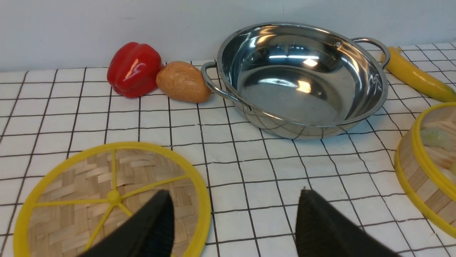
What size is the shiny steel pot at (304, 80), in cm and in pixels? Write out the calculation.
Real span ~ 27.1 cm
Edges: (208, 62), (385, 100)
Apparent span = sqrt((385 - 208)**2 + (100 - 62)**2) = 181 px
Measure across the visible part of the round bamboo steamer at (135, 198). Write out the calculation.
Real span ~ 21.3 cm
Edges: (26, 199), (208, 198)
Apparent span = sqrt((208 - 26)**2 + (199 - 198)**2) = 182 px
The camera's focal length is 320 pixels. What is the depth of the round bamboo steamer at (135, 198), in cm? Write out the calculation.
Depth = focal length * real span / apparent span = 320 * 21.3 / 182 = 37.5 cm
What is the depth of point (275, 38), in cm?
60.0
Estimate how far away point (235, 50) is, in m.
0.564
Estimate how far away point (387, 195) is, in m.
0.452
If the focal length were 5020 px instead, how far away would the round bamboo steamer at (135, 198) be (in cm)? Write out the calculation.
Depth = focal length * real span / apparent span = 5020 * 21.3 / 182 = 587.5 cm
